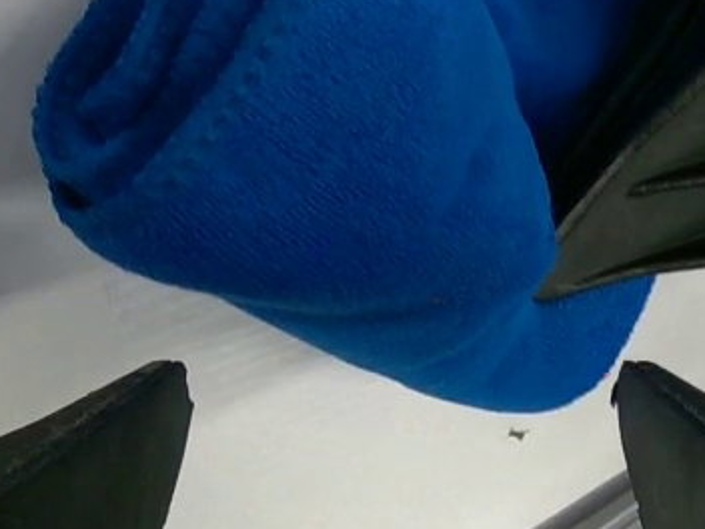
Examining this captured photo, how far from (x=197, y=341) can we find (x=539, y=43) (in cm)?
11.0

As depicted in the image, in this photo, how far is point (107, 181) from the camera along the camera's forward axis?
0.13 metres

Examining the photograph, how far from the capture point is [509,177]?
0.489 feet

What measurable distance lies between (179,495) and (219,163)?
0.13 meters

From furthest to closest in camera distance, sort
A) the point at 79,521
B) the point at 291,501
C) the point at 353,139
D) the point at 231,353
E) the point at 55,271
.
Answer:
1. the point at 291,501
2. the point at 231,353
3. the point at 55,271
4. the point at 353,139
5. the point at 79,521

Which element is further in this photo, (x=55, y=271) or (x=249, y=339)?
(x=249, y=339)

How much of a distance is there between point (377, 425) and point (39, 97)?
0.15m

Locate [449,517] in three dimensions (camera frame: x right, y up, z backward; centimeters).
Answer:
(3.9, -10.0, -30.5)

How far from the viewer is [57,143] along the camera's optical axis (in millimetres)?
135

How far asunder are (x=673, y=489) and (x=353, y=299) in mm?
62

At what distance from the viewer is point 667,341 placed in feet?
1.13

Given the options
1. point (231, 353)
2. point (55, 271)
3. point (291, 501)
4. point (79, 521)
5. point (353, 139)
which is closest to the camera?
point (79, 521)

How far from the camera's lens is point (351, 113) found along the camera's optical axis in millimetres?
126

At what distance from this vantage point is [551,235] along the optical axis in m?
0.17

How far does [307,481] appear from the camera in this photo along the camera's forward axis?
24.7 cm

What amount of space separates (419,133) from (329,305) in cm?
3.4

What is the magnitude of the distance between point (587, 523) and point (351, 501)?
0.18m

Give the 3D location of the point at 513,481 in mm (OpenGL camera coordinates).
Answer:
(68, -91, -321)

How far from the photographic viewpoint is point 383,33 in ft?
0.41

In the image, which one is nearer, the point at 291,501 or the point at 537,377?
the point at 537,377

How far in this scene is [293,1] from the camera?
118 millimetres

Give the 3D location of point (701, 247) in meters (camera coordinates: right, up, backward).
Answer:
(0.088, 0.004, -0.190)

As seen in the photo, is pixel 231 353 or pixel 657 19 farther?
pixel 231 353
